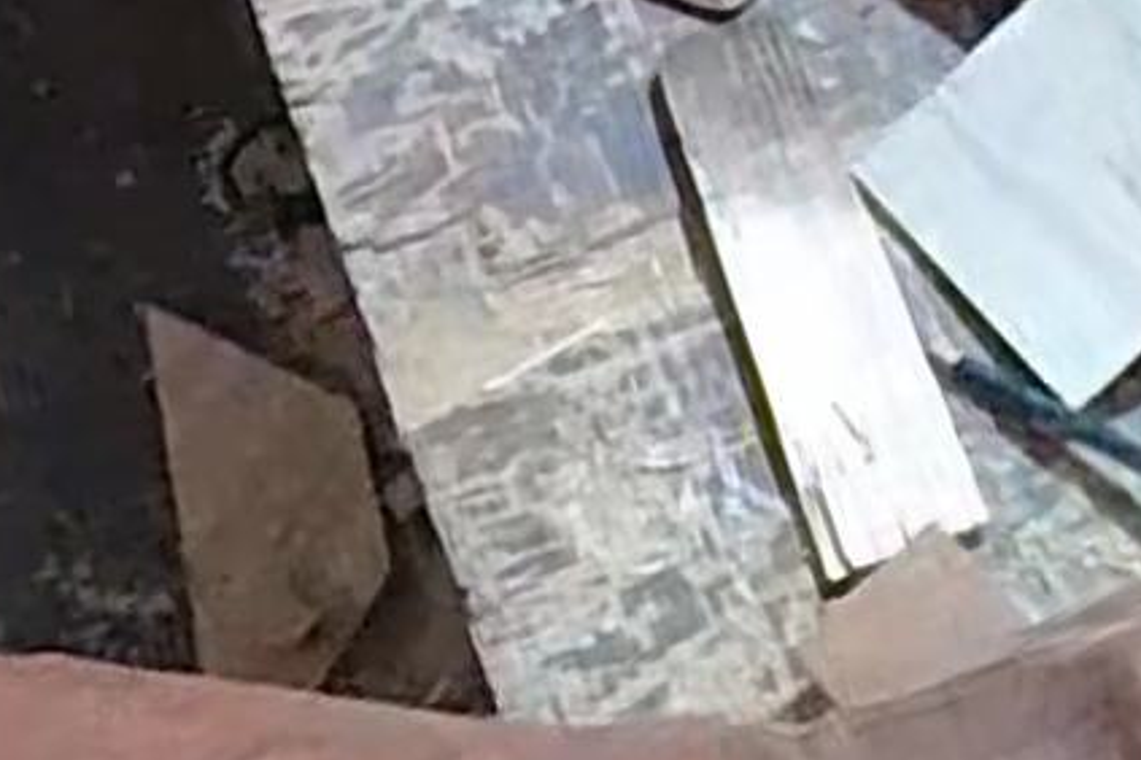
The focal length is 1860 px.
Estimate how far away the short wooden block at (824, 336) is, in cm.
51.7
